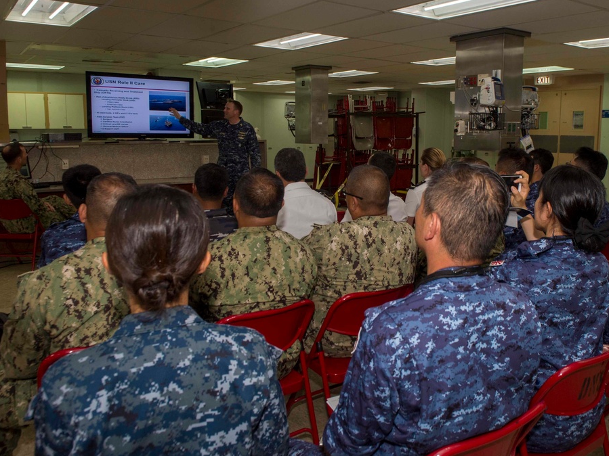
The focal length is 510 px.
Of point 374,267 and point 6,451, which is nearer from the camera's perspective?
point 6,451

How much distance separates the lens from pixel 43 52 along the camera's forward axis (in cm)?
710

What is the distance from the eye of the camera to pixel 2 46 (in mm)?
5980

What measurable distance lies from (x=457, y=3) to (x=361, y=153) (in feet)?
15.8

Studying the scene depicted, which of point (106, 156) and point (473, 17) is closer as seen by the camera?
point (473, 17)

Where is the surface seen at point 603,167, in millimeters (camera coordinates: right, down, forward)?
(2287, -464, 3925)

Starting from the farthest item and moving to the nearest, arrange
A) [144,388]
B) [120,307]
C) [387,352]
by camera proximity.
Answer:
[120,307] → [387,352] → [144,388]

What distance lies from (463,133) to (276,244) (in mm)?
4158

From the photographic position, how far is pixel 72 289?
1.60 metres

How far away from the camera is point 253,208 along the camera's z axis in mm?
2105

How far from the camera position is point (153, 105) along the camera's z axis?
251 inches

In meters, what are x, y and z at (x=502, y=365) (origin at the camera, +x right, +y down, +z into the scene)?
(0.44, 0.31, 1.13)

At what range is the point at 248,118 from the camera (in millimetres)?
14196

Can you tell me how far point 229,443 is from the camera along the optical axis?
3.18 feet

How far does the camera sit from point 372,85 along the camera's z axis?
11.8m

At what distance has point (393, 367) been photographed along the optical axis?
1054mm

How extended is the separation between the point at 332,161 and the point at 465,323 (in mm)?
8512

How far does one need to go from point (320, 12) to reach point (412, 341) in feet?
13.2

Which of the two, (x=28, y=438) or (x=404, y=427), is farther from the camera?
(x=28, y=438)

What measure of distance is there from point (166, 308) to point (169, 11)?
4191 millimetres

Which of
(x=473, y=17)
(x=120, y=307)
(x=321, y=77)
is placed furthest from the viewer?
(x=321, y=77)

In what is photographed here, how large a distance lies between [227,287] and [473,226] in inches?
40.9

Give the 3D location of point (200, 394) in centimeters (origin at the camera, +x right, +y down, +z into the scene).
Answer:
(-19, 30, 93)
